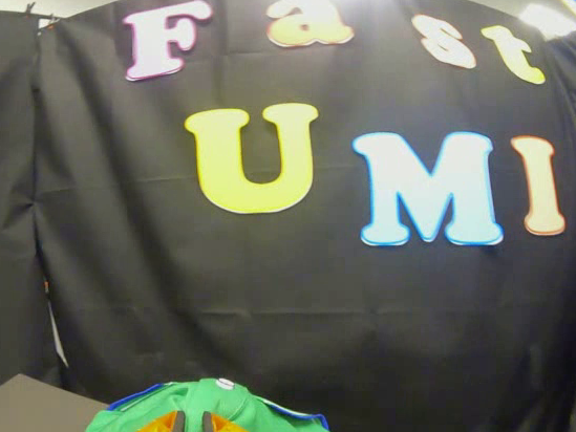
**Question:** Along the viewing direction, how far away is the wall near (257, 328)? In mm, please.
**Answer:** I'd estimate 814 mm.

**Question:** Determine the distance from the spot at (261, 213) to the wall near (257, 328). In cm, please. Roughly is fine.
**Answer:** 33 cm or so.

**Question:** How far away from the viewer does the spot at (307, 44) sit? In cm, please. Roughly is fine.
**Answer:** Estimated at 80 cm.

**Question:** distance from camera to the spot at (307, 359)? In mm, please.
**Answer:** 796 mm or so.

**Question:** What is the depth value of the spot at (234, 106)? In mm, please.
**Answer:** It's about 812 mm away.

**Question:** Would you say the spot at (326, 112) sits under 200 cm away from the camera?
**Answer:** yep

